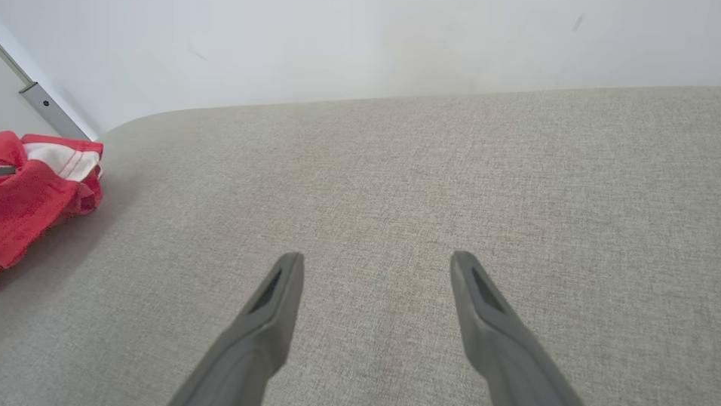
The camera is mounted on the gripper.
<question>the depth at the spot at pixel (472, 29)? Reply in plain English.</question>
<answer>The distance between the lens and the spot at pixel (472, 29) is 431 millimeters.</answer>
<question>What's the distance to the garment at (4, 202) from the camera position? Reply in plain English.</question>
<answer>The garment at (4, 202) lies at roughly 266 millimeters from the camera.</answer>
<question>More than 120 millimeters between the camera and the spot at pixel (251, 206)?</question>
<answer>yes</answer>
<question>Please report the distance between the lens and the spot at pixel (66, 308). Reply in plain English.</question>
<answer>From where the picture was taken, the spot at pixel (66, 308) is about 258 millimeters away.</answer>
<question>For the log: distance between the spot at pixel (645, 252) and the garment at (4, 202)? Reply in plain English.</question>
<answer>The straight-line distance between the spot at pixel (645, 252) and the garment at (4, 202) is 396 millimeters.</answer>
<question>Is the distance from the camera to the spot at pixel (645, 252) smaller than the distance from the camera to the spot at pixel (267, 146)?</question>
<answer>yes</answer>
